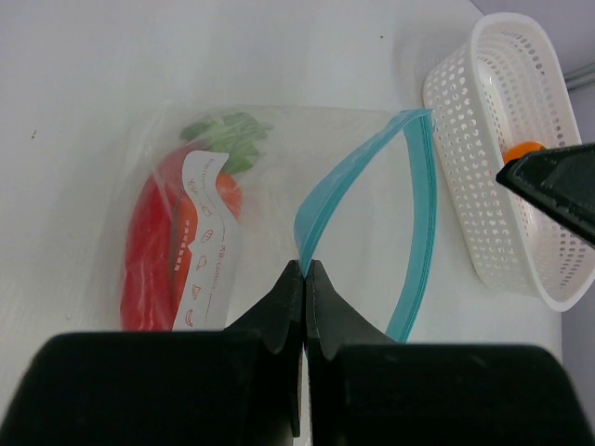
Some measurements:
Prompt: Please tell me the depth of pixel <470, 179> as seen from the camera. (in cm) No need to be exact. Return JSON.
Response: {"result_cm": 42}

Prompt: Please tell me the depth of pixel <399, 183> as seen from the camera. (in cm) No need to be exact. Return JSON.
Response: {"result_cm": 41}

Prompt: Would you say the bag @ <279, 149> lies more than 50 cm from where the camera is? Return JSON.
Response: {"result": false}

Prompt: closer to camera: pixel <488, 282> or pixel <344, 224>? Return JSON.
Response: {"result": "pixel <344, 224>"}

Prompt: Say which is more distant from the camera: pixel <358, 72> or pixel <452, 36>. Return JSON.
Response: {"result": "pixel <452, 36>"}

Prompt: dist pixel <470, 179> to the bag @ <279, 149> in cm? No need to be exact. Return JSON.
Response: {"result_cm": 23}

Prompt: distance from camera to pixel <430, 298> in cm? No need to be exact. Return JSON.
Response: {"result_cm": 42}

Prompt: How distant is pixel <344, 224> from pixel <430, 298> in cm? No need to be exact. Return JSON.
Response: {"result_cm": 15}

